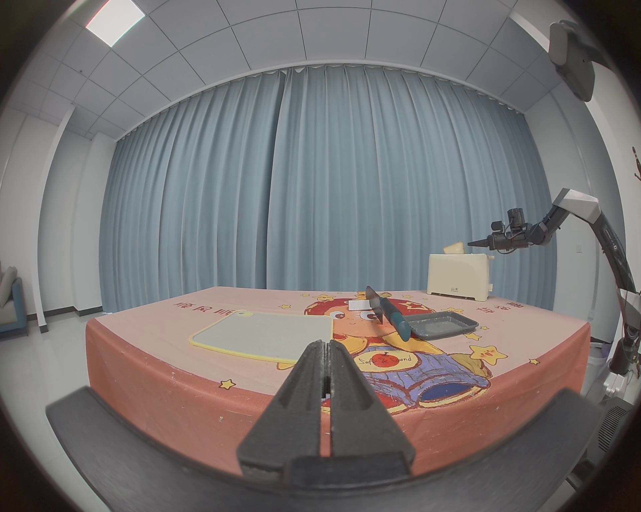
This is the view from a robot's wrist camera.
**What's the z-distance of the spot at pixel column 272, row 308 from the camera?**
18.6 in.

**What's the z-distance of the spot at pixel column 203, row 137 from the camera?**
50.6 in.

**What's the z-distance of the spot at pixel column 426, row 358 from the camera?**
8.3 in.

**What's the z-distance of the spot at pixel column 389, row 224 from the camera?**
45.4 in.

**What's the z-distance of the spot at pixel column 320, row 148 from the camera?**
46.8 in.

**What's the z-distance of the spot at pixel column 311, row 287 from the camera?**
48.2 in.

